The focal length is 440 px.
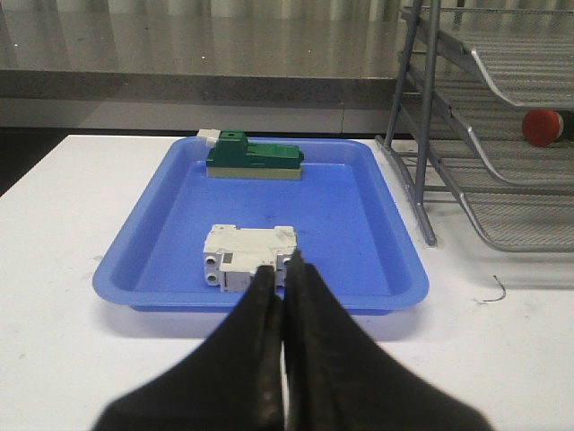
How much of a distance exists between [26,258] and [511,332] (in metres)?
0.419

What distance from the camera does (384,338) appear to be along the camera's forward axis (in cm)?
33.1

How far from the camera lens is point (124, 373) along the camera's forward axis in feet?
0.982

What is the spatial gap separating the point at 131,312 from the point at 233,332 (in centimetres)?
29.5

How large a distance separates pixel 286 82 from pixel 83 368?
18.21 inches

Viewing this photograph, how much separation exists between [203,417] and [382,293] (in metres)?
0.335

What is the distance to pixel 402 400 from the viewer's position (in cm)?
6.2

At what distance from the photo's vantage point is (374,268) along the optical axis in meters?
0.401

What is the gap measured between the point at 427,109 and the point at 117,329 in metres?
0.349

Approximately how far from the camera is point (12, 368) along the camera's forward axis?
0.986 ft

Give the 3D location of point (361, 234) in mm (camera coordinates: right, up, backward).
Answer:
(76, -40, -448)

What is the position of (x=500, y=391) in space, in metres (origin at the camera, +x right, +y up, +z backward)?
(0.142, -0.130, -0.296)

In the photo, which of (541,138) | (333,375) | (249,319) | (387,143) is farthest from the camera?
(387,143)

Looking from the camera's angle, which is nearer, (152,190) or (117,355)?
(117,355)

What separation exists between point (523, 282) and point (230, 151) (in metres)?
0.339

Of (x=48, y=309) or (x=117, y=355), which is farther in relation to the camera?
(x=48, y=309)

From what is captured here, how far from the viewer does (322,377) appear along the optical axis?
69 millimetres

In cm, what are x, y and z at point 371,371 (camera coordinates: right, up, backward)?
(1.3, -2.8, -7.0)

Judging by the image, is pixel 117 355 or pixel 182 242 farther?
pixel 182 242

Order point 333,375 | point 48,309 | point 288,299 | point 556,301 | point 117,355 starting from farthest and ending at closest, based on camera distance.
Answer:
point 556,301 → point 48,309 → point 117,355 → point 288,299 → point 333,375

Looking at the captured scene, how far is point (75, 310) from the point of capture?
34.9 cm

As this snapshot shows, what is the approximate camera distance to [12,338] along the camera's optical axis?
12.71 inches

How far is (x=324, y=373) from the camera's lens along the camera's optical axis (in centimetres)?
6.9
